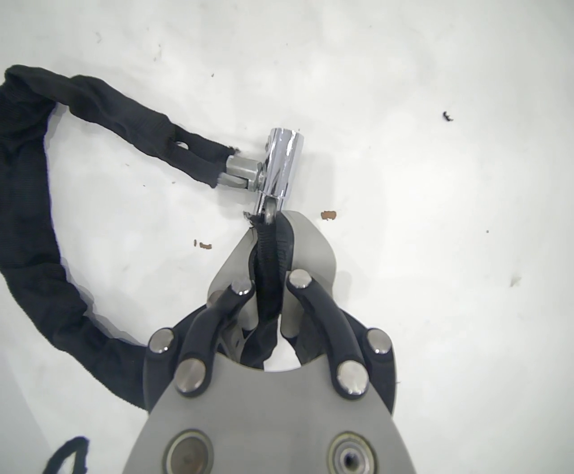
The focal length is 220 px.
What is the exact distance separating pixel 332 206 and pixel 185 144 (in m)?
0.087

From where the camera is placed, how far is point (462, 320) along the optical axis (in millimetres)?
139

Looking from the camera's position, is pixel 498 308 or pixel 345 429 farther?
pixel 498 308

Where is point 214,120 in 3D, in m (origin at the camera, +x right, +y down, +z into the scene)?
(-0.036, -0.063, 0.121)

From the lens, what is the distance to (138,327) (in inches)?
5.86

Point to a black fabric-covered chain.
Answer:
[26, 189]

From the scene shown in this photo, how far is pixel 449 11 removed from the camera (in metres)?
0.104

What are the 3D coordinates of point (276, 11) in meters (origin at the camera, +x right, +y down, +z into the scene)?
(-0.001, -0.119, 0.109)

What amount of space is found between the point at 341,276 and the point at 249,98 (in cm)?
11.8

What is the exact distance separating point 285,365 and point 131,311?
113 mm

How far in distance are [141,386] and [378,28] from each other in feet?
0.843

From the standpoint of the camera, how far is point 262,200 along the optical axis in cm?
11.2

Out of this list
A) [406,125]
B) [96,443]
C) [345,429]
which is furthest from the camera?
[96,443]

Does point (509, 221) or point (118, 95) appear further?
point (509, 221)

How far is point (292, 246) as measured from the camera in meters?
0.100

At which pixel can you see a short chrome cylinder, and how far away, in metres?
(280, 163), 0.107 metres

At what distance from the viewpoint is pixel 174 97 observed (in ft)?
0.392

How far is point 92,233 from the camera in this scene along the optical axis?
137 millimetres

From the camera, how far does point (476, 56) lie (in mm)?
108
